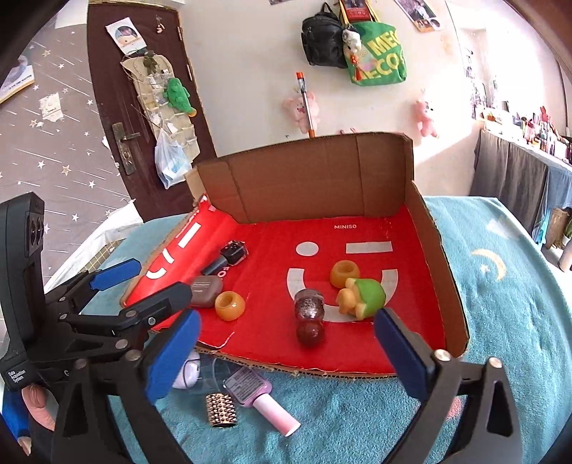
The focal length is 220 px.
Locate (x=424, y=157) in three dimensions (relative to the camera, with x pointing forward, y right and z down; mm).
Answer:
(1104, 879, -579)

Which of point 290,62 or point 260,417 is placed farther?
point 290,62

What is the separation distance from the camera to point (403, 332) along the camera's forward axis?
8.0cm

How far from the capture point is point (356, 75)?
811mm

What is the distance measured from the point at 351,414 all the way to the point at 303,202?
1.009ft

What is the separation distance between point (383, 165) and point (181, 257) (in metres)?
0.338

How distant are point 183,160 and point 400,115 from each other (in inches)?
48.91

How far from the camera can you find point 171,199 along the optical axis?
3.425ft

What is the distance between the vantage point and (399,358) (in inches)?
3.01

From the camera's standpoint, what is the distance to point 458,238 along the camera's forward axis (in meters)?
0.259

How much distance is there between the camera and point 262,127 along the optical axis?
49.01 inches

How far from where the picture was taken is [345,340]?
0.634ft

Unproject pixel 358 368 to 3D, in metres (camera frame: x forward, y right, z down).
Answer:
(0.165, 0.063, 0.106)

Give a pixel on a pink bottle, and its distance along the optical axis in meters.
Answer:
[261,400], 0.152 meters

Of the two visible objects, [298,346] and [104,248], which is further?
[104,248]

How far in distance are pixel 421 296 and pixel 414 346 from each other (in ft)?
0.498

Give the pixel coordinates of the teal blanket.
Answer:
(500, 285)

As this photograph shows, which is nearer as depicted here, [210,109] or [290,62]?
[290,62]

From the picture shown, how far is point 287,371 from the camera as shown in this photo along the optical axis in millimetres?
145

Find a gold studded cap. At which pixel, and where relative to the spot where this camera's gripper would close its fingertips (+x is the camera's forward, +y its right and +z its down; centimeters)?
[221,410], offset (1.3, -5.6, 10.1)

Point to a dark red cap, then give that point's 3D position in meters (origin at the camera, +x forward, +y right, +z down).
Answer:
[309,313], at (0.203, 0.022, 0.063)

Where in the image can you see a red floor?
(271, 256)
